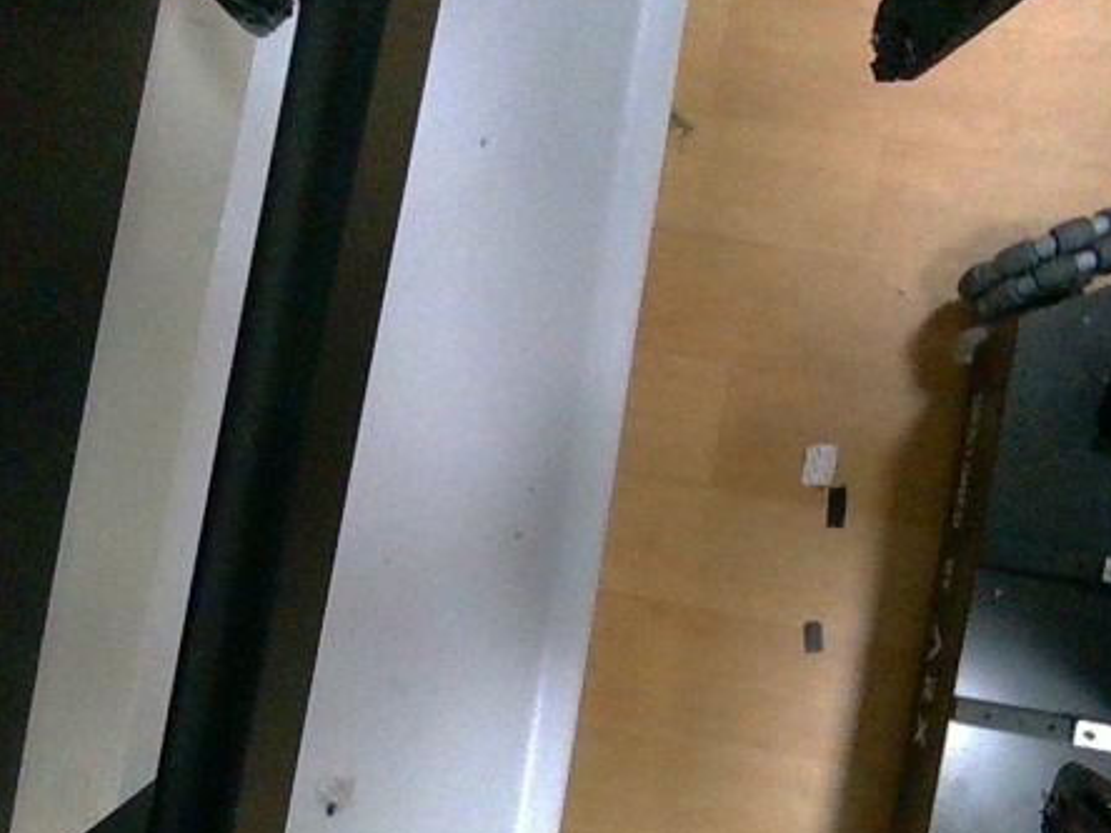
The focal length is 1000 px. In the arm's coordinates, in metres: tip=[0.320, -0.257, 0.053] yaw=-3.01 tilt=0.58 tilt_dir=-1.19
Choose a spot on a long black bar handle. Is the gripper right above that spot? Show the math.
Long black bar handle: pixel (271, 579)
Going straight down, the gripper lands at: (678, 600)
Offset right in the image: about -0.024 m
Offset up in the image: about 0.016 m
Image right, in the arm's axes = (cos(yaw), sin(yaw)) = (cos(-3.01), sin(-3.01)) = (-0.991, -0.131)
Image up, in the arm's axes = (-sin(yaw), cos(yaw)) = (0.131, -0.991)
Move = offset right * image right + offset up * image up = -0.024 * (-0.991, -0.131) + 0.016 * (0.131, -0.991) = (0.026, -0.013) m
Goal = tip + move = (0.320, -0.257) + (0.026, -0.013) = (0.346, -0.270) m
Distance to move = sqrt(0.026^2 + (-0.013)^2) = 0.029 m
Lined up (within 0.02 m)? 0.029 >= 0.02, so no
